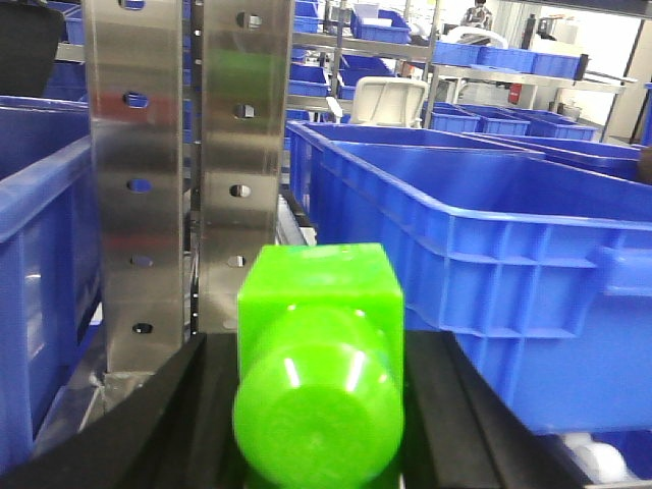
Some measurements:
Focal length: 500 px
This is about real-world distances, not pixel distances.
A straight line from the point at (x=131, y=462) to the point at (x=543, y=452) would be 5.9 centimeters long.
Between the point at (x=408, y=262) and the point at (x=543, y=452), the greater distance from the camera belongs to the point at (x=408, y=262).
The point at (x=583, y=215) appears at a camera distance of 62.2 centimeters.
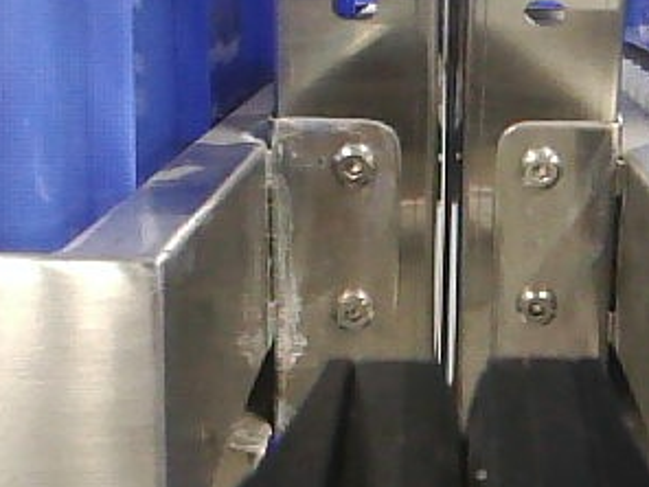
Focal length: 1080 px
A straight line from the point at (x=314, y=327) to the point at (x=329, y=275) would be 1.7 centimeters long.
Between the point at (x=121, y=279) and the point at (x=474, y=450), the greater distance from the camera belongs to the point at (x=121, y=279).
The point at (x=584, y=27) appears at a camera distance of 30.5 centimeters.
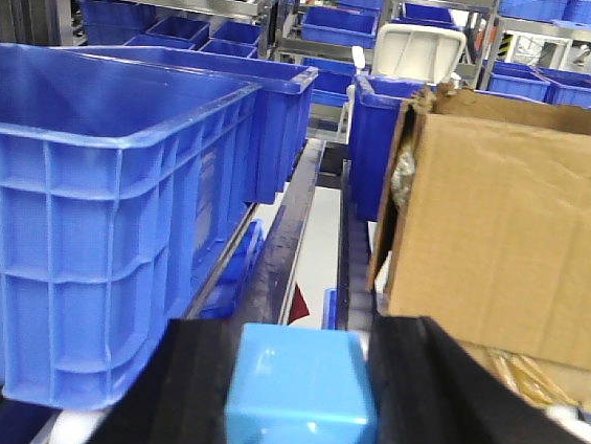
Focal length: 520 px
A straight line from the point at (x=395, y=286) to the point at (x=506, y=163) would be 11.2 centimeters long.
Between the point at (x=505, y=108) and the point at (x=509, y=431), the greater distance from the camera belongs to the point at (x=505, y=108).
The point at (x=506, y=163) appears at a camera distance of 33.5 centimeters.
